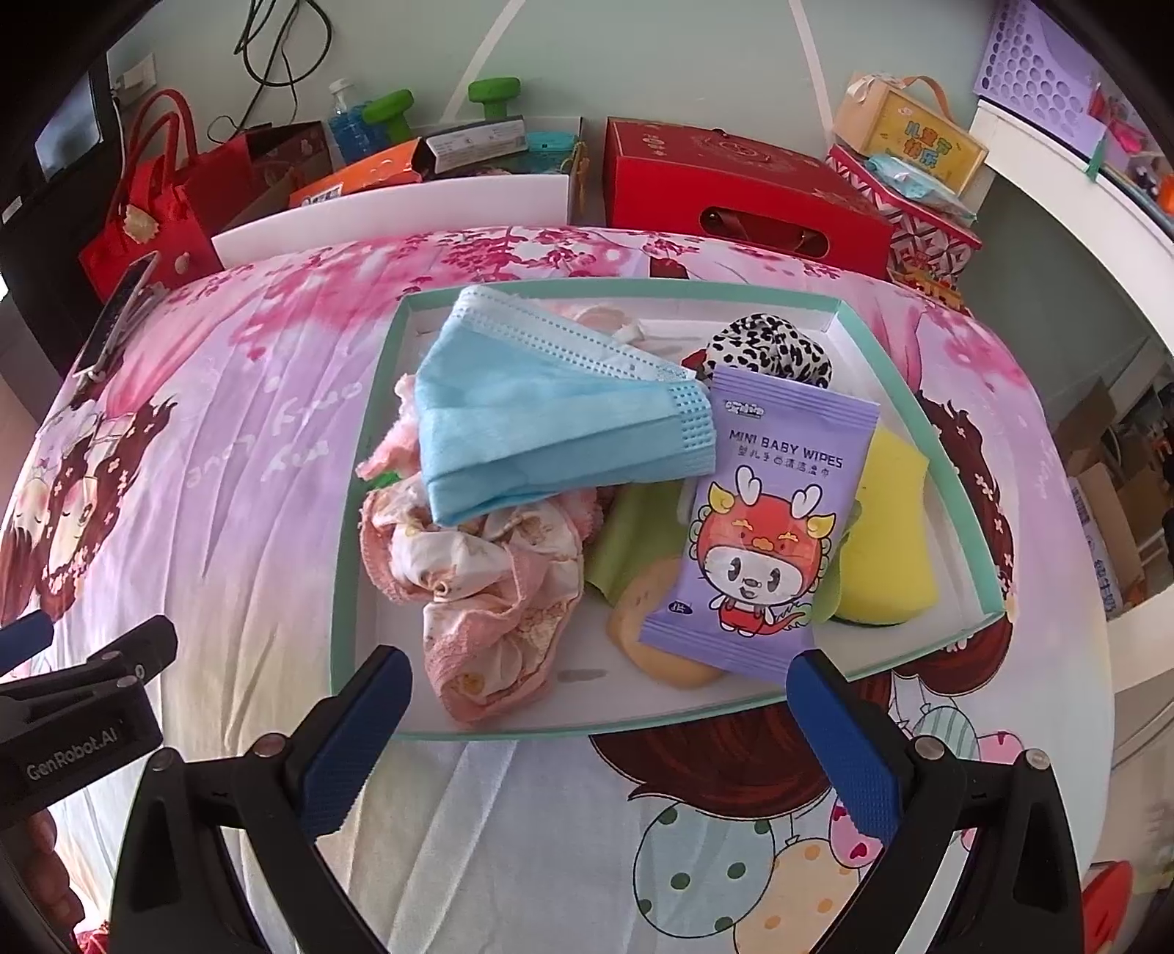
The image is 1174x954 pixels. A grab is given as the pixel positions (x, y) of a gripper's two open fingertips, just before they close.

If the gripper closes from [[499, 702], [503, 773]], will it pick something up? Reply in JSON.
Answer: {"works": true}

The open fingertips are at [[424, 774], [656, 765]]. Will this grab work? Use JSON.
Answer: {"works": false, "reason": "slips"}

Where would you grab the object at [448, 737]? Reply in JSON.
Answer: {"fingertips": [[498, 704], [501, 771]]}

